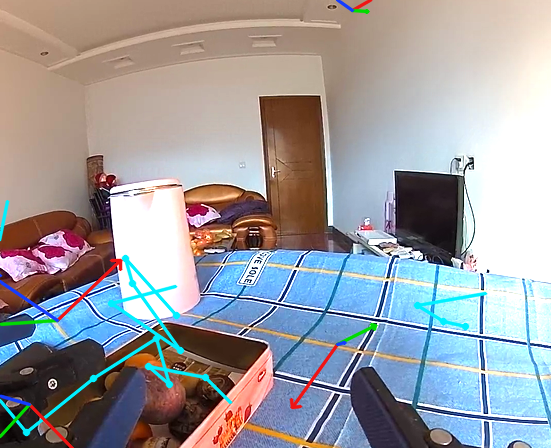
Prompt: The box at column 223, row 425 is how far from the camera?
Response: 0.20 metres

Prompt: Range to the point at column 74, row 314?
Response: 0.44 metres

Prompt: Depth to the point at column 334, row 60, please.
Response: 3.76 metres

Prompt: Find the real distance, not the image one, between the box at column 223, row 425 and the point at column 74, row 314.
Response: 0.38 metres

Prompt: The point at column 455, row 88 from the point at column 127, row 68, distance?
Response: 4.11 metres

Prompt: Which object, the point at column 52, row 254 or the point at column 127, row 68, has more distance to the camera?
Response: the point at column 127, row 68

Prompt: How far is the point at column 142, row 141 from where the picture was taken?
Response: 4.16 metres

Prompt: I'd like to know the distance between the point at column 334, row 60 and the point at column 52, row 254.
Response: 3.90 metres

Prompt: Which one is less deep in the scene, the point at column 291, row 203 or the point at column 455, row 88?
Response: the point at column 455, row 88

